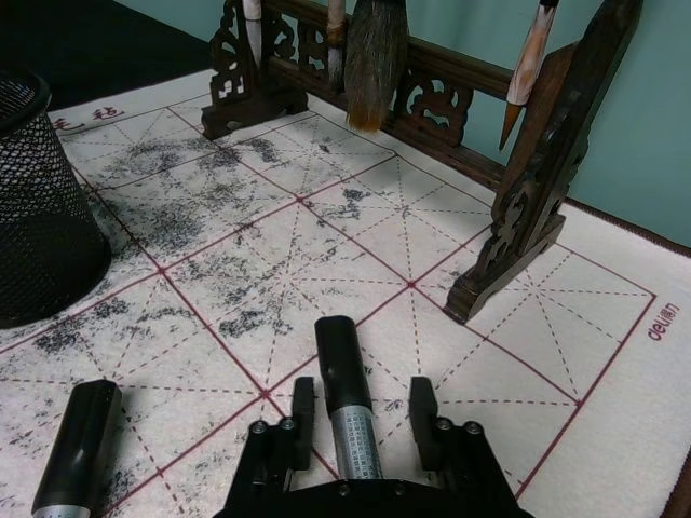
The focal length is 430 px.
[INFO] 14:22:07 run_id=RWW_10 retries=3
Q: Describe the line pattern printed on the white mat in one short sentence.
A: It has a grid of red squares crossed by dashed lines.
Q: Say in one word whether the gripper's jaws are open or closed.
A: Open
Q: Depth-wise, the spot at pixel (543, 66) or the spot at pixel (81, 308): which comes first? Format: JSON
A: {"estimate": "spot at pixel (543, 66)"}
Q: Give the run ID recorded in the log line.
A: The run ID is RWW_10.
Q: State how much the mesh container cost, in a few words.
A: Can't tell from the photo.
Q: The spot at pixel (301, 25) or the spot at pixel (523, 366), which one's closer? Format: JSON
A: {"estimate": "spot at pixel (523, 366)"}
